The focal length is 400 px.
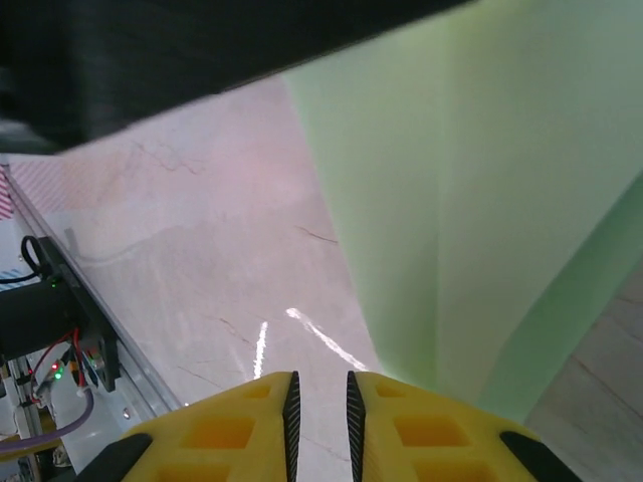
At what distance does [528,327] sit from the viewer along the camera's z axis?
8.1 cm

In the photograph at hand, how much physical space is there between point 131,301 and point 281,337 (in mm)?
167

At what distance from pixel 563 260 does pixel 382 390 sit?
0.141 ft

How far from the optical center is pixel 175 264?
0.202m

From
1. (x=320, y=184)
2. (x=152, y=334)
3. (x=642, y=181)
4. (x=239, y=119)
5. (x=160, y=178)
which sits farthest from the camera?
(x=152, y=334)

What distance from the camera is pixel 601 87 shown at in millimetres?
64

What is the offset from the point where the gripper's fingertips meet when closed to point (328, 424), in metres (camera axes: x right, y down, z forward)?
(0.003, 0.029, 0.047)

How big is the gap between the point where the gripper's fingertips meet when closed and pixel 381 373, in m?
0.028

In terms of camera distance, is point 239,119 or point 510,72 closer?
point 510,72

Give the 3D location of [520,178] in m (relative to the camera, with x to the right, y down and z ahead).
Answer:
(0.039, -0.012, 0.076)

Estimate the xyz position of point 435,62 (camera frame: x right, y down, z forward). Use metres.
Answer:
(0.025, -0.038, 0.083)

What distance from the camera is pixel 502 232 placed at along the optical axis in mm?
81

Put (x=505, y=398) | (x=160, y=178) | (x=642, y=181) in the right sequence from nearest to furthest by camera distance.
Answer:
(x=642, y=181), (x=505, y=398), (x=160, y=178)

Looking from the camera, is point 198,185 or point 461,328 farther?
point 198,185

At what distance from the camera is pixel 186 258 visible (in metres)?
0.192

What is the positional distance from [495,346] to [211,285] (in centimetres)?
12.6

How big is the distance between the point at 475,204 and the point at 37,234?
1.779ft

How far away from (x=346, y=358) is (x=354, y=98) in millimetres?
77

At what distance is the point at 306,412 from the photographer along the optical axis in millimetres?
147

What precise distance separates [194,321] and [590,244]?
0.581ft

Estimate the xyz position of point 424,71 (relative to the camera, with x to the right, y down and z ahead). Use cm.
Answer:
(2.3, -3.7, 8.5)

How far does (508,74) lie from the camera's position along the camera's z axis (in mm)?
73

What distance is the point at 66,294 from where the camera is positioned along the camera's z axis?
364mm

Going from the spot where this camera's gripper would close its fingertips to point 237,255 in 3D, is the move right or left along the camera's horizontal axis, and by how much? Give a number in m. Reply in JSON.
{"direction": "left", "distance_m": 0.033}

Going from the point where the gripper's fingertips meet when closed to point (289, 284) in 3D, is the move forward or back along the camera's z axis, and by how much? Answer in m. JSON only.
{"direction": "forward", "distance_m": 0.044}

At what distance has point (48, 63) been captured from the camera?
0.035 m

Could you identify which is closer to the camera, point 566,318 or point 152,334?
point 566,318
